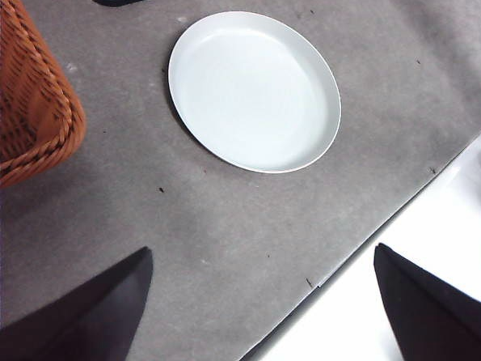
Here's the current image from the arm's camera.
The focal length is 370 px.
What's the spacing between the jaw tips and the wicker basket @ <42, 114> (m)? 0.234 m, roughly.
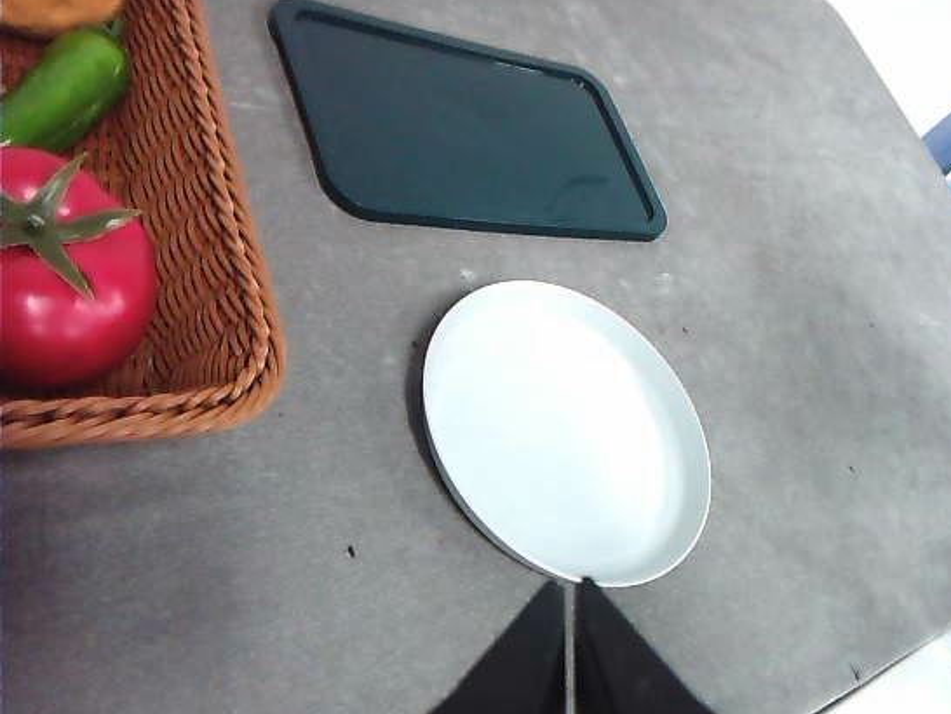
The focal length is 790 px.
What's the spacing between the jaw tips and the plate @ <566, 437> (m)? 0.325 m, roughly.
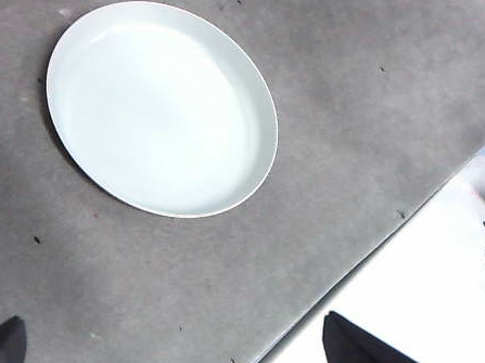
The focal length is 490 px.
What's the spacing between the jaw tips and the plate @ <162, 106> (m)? 0.293 m, roughly.
